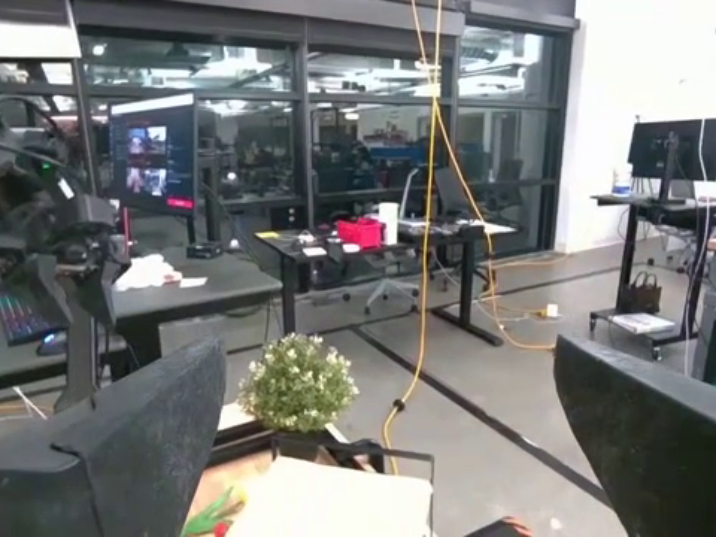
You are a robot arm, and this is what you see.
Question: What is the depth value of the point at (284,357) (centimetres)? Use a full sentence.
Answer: Looking through the camera, the point at (284,357) is about 75.9 cm away.

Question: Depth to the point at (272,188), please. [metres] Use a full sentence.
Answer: In camera coordinates, the point at (272,188) has a depth of 3.779 m.

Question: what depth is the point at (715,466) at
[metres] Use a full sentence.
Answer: Relative to the camera, the point at (715,466) sits at a depth of 0.066 m.

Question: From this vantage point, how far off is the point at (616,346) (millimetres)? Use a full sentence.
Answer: The camera sees the point at (616,346) at a depth of 3204 mm.

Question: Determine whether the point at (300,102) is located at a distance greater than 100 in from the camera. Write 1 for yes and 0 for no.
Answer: 1

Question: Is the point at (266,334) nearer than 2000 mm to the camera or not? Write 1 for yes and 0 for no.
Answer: 0

